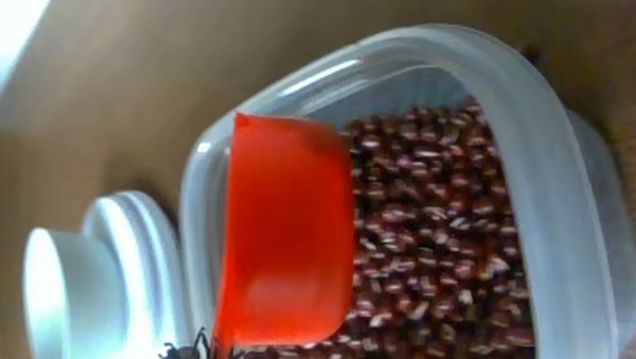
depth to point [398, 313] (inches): 7.2
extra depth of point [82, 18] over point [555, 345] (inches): 18.1
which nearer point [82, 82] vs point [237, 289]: point [237, 289]
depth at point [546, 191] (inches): 4.8
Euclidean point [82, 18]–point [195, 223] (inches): 17.5
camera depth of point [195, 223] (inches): 9.4
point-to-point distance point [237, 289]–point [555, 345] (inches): 2.6
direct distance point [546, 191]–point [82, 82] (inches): 21.9
